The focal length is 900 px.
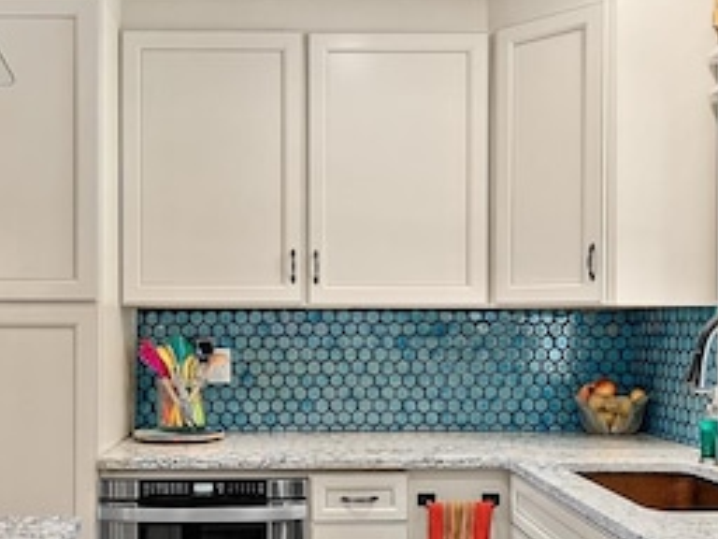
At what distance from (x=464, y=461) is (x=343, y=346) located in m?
0.81

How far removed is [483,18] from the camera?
128 inches

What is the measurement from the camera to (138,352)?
3.32m

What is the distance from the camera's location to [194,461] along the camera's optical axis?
2.71 m

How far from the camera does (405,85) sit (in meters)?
3.20

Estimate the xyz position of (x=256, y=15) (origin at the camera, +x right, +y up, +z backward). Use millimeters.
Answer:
(-364, 876, -3231)

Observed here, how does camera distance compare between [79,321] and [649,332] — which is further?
[649,332]

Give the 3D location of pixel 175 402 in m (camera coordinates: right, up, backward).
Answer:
(-0.66, -0.48, -3.15)

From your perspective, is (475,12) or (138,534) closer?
(138,534)

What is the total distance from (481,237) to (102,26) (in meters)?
1.43

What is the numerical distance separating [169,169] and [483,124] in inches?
43.1

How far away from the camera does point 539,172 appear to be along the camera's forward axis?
3087mm

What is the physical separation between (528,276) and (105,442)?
151cm

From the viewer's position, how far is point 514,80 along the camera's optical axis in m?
3.16

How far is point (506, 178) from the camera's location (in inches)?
124

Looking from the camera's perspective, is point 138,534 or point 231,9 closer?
point 138,534

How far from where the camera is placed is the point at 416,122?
3188 millimetres

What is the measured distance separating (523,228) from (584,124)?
38 cm

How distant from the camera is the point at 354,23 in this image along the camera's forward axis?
127 inches

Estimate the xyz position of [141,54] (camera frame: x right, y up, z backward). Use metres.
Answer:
(-0.76, 0.73, -3.16)

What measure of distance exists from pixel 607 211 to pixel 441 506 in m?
1.07
